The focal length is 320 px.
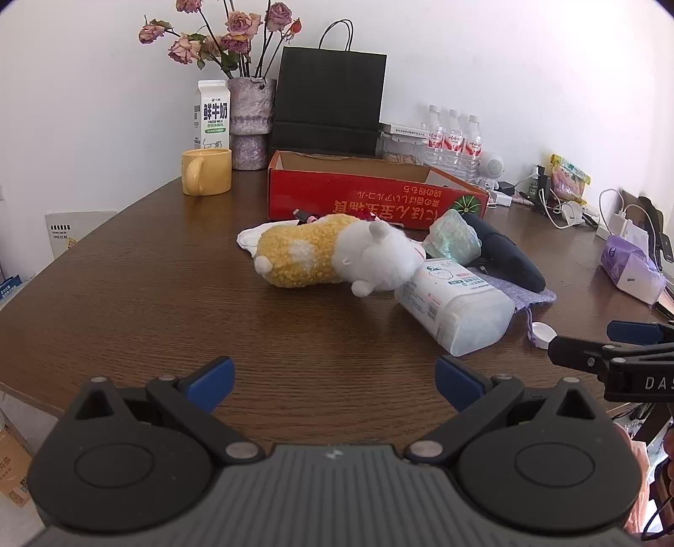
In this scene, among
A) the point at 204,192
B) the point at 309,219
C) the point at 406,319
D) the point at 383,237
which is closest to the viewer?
the point at 383,237

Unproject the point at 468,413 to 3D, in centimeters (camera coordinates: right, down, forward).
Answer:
(3.5, 3.5, 7.2)

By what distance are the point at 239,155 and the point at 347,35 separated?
444 millimetres

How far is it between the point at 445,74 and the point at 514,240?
1.841ft

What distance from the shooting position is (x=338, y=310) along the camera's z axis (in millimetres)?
259

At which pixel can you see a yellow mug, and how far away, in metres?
(207, 171), 0.492 metres

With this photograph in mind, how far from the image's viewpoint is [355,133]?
2.298 feet

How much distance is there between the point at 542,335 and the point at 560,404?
0.206 m

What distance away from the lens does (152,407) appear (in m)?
0.078

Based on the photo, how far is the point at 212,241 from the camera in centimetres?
35.2

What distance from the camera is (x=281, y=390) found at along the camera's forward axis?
0.593 ft

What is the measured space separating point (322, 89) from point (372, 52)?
0.213 m

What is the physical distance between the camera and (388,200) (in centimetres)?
41.9

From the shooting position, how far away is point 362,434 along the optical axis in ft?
0.518

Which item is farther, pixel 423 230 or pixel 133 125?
pixel 133 125

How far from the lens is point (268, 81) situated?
631 mm

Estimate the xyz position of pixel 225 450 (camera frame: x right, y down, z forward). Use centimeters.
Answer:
(-2.4, 3.6, 5.8)

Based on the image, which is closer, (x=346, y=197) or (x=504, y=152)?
(x=346, y=197)
